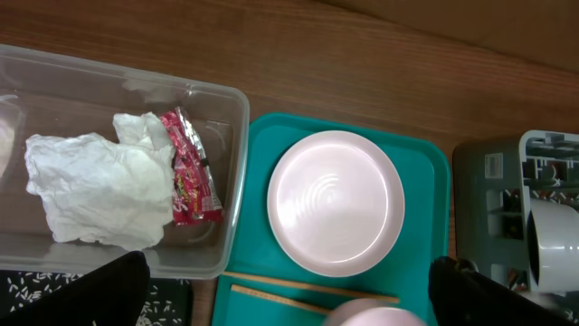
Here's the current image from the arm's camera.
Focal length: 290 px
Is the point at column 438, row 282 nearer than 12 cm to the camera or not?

Yes

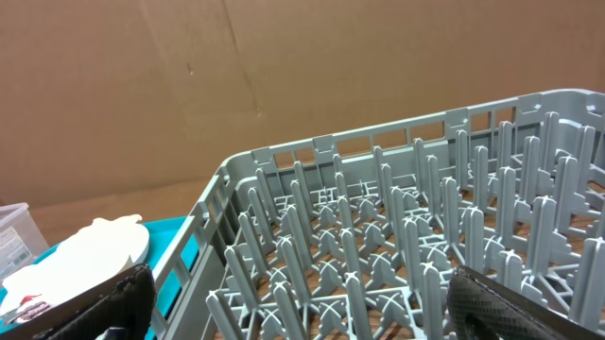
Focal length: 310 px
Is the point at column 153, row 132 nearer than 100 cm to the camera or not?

Yes

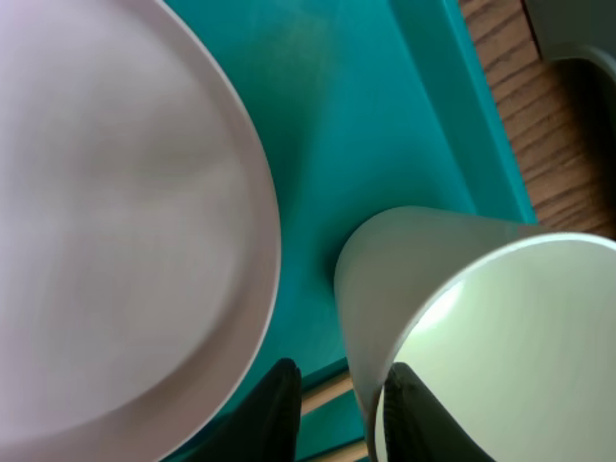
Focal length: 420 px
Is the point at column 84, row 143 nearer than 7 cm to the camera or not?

No

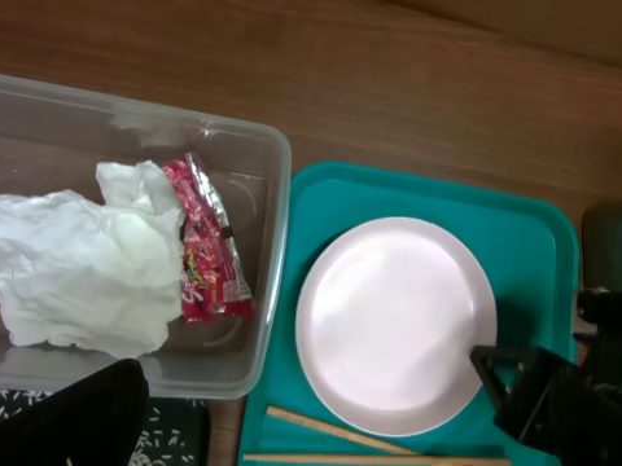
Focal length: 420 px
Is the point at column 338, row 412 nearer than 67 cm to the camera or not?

Yes

